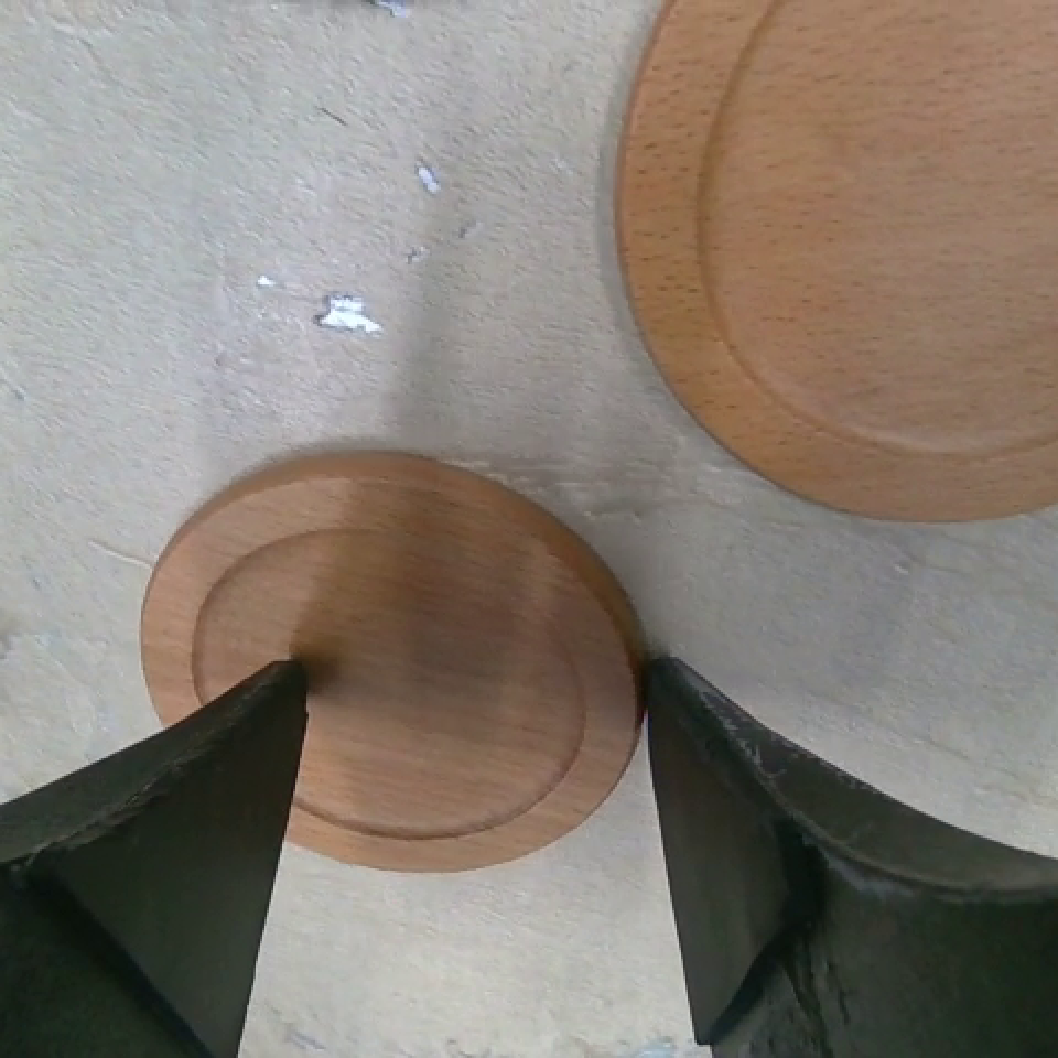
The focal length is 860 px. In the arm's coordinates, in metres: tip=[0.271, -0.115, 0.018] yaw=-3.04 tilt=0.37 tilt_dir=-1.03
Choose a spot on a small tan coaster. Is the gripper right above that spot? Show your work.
Small tan coaster: pixel (391, 629)
Going straight down, the gripper lands at: (475, 680)
Gap right in the picture ≈ -0.014 m
Gap up in the picture ≈ 0.009 m
Picture right, in the arm's axes = (cos(yaw), sin(yaw)) = (cos(-3.04), sin(-3.04)) = (-0.995, -0.101)
Picture up, in the arm's axes = (-sin(yaw), cos(yaw)) = (0.101, -0.995)
Move = gap right × picture right + gap up × picture up = -0.014 × (-0.995, -0.101) + 0.009 × (0.101, -0.995) = (0.015, -0.008) m
Goal = tip + move = (0.271, -0.115) + (0.015, -0.008) = (0.286, -0.123) m
Length of the move = √(0.015² + (-0.008)²) = 0.017 m
Lined up (within 0.02 m)? 0.017 < 0.02, so yes
